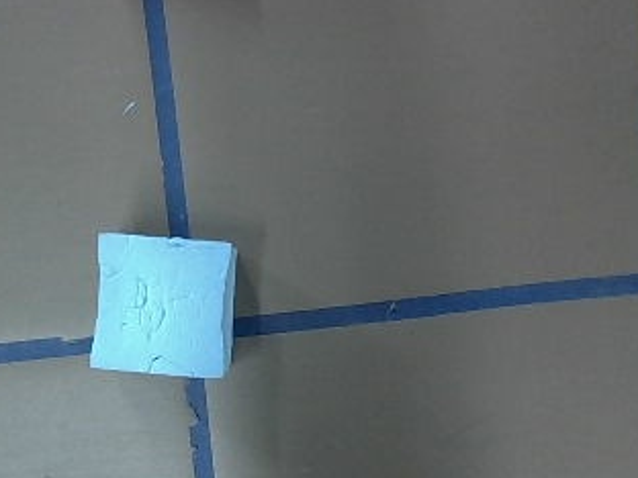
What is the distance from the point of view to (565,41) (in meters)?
0.484

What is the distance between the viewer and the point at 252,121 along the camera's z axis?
0.471 metres

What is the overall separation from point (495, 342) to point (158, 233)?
0.569 ft

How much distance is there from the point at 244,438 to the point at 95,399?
0.251 ft

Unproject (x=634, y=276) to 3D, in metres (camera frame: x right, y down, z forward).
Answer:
(0.152, 0.019, 0.480)

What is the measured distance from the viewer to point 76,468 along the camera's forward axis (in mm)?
454

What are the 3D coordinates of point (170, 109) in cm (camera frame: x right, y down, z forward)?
(-7.3, -6.4, 46.8)

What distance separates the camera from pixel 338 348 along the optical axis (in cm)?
46.8

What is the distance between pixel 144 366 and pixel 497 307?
7.03 inches

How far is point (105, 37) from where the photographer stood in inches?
18.41

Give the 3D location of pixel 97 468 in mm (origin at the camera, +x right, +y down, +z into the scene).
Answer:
(-110, 114, 455)

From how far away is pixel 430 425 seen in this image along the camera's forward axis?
469mm

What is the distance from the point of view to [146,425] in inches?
18.04

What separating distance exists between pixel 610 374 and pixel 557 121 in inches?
4.95

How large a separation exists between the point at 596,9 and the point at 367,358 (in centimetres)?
20.1

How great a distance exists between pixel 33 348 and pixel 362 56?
21.6cm

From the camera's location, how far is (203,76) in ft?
1.542

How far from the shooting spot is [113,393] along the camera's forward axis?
458mm
